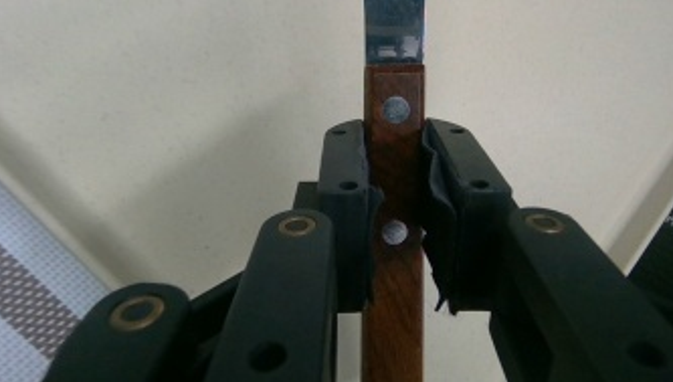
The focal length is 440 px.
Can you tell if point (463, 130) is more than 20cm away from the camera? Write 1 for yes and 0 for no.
0
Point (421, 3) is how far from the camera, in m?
The depth is 0.085m.
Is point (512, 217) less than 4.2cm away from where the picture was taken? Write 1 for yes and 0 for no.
0
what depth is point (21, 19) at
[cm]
Close to 12.1cm.
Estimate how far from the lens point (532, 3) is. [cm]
Its depth is about 18.3cm.
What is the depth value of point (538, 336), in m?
I'd say 0.067m.
